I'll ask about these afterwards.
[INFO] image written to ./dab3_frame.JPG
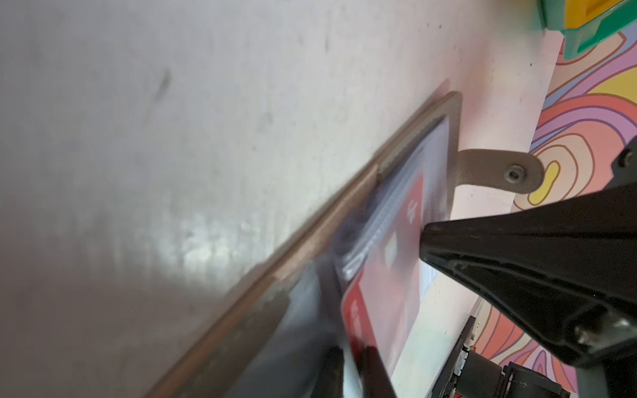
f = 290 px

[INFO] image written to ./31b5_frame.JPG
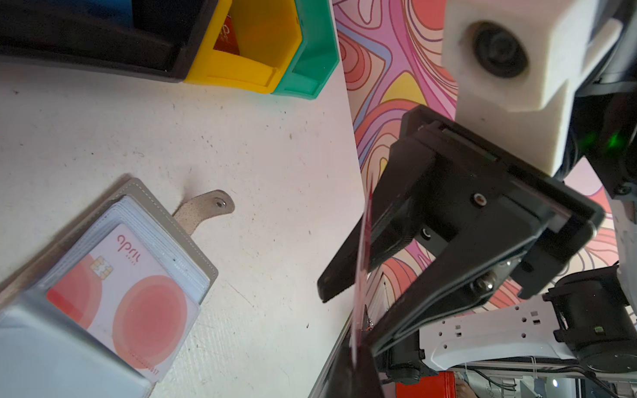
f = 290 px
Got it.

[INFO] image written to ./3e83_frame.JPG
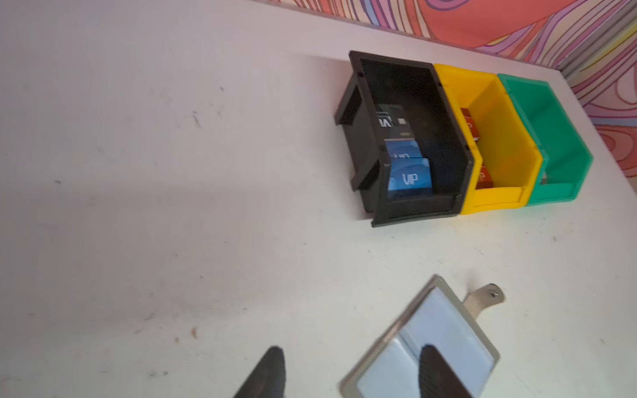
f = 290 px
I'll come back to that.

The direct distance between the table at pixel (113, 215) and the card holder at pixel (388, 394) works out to twenty-eight centimetres.
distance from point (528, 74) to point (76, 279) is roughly eighty centimetres
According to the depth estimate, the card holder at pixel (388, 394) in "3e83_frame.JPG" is twenty-six centimetres from the camera.
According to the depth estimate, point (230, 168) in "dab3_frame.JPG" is five centimetres from the camera.
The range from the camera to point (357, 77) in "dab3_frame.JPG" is seven centimetres.
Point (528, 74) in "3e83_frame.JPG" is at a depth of sixty centimetres.
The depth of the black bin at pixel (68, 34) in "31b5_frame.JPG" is sixteen centimetres.
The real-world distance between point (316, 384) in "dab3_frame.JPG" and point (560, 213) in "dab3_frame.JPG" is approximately ten centimetres.
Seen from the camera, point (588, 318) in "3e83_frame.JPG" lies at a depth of thirty-six centimetres.
